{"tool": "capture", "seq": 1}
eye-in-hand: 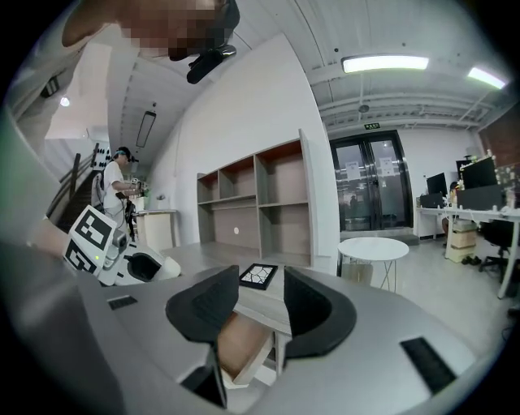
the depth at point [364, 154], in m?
2.41m.

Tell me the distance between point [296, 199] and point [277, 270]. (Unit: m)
0.36m.

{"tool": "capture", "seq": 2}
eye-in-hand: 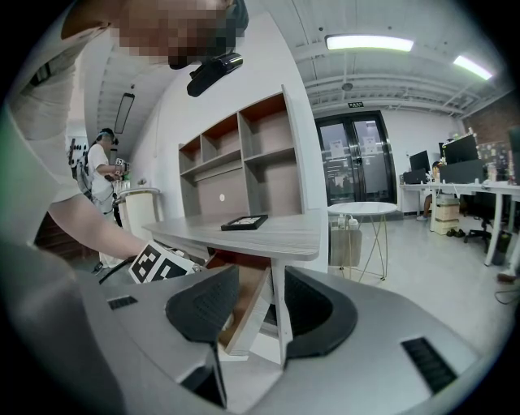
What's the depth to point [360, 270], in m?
0.96m.

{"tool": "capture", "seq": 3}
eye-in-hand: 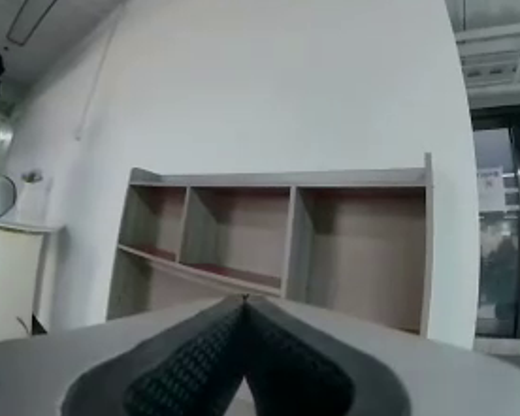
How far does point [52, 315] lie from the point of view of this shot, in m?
1.39m.

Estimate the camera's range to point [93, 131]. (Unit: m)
1.48m.

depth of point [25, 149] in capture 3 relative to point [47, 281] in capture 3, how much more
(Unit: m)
1.00m.

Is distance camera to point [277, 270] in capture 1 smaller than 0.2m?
No.

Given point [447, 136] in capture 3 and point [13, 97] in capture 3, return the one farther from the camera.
Point [13, 97] in capture 3.

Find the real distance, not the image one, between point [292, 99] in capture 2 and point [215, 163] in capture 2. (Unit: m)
0.59m.

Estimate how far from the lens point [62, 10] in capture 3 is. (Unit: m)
1.92m.

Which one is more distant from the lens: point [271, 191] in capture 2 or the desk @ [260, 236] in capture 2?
Point [271, 191] in capture 2.

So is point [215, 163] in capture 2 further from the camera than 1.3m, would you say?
No.

